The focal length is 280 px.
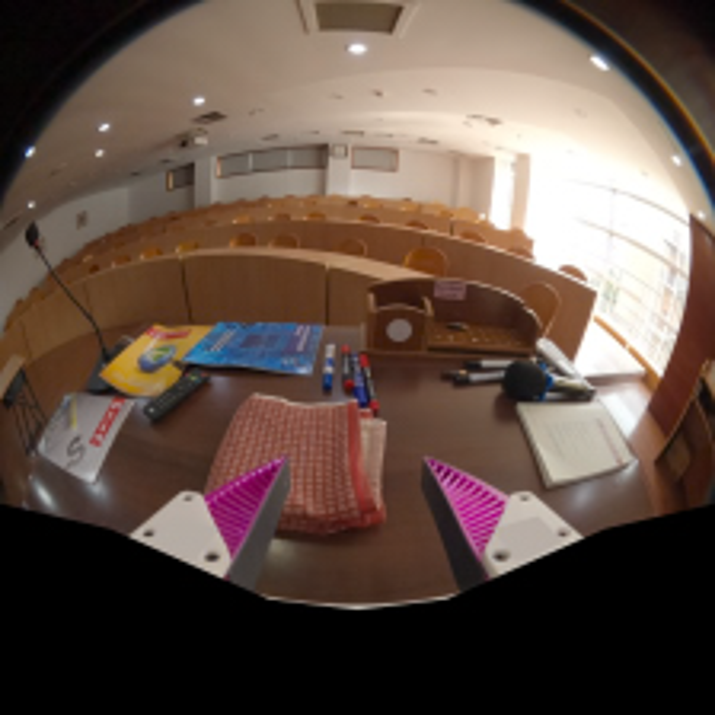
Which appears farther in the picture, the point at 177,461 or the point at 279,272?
the point at 279,272

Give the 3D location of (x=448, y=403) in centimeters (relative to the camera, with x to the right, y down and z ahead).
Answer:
(15.6, 8.1, 45.9)

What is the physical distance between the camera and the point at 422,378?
51.7 centimetres

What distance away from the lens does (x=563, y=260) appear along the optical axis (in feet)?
12.597

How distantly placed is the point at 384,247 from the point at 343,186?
4.367 metres

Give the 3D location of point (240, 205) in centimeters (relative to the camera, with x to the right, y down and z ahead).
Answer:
(-248.5, -320.3, 493.9)

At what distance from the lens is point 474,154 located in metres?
4.834

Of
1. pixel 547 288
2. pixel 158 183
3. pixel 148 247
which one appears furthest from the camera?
pixel 158 183

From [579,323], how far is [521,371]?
2.216 meters

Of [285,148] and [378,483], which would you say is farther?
[285,148]

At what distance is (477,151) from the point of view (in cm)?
441.6

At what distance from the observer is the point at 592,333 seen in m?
2.917

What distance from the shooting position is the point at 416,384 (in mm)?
499

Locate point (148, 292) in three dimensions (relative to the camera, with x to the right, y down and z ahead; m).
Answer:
(-2.361, -0.726, 2.419)

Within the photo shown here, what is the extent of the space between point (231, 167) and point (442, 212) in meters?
5.469

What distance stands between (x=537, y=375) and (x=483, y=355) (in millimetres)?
146

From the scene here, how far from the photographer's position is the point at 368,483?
26.9cm

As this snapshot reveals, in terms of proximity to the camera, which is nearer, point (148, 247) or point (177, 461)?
point (177, 461)

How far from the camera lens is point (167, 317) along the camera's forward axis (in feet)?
8.490

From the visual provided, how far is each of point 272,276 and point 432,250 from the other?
1.436 metres

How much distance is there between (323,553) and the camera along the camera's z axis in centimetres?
24.1

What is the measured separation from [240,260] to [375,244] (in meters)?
1.459

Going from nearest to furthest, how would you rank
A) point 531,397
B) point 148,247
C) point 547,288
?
1. point 531,397
2. point 547,288
3. point 148,247
